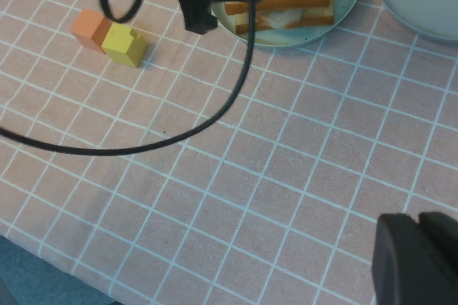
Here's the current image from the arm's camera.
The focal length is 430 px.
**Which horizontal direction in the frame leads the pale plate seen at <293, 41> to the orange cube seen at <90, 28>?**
Left

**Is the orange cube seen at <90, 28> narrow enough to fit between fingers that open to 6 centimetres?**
Yes

